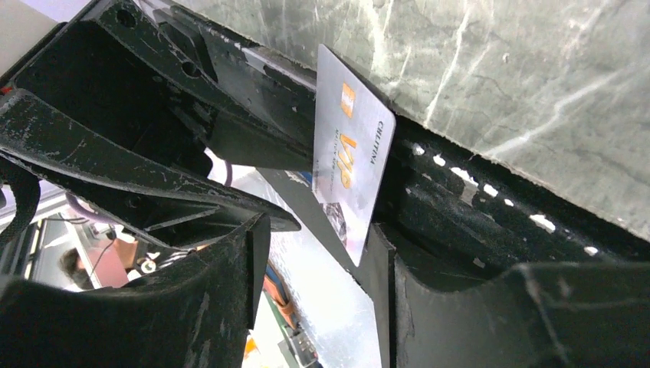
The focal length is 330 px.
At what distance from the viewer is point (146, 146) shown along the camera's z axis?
0.17 metres

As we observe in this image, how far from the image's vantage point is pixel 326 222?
197 millimetres

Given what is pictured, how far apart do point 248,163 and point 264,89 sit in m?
0.05

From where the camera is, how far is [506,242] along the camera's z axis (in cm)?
9.0

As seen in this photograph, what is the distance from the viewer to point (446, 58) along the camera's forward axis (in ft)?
0.27

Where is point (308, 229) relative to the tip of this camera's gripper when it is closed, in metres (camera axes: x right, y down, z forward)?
(-0.010, 0.015, 0.090)

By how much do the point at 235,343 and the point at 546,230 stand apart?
87mm

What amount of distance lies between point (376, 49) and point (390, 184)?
0.05m

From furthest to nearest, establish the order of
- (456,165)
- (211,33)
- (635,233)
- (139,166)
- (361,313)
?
(211,33) → (361,313) → (139,166) → (456,165) → (635,233)

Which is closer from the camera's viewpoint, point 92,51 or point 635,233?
point 635,233

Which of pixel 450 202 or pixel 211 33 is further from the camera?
pixel 211 33

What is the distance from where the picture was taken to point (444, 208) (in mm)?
106

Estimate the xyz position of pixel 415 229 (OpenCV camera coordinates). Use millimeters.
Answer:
(32, 18, 125)

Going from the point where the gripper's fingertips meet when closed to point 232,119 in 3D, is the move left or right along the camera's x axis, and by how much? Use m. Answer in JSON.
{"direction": "left", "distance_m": 0.043}

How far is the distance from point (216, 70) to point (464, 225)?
265 millimetres

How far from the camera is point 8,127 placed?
11.5 cm

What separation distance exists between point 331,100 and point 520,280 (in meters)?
0.11

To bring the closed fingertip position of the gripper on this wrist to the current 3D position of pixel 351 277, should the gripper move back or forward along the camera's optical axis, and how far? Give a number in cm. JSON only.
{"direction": "forward", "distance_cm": 5.3}

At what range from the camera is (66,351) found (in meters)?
0.04

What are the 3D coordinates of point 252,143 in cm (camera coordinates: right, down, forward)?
(-4.2, -2.1, 17.6)

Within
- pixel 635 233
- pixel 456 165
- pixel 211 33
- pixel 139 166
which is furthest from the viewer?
pixel 211 33

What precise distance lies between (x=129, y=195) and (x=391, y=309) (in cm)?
13.7

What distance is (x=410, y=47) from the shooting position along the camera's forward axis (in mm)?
90

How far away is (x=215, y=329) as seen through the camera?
3.10 inches

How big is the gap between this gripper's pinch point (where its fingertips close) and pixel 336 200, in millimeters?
17

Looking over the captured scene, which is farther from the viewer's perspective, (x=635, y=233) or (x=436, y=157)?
(x=436, y=157)

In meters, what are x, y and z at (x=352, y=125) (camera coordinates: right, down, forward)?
(0.008, -0.022, 0.126)
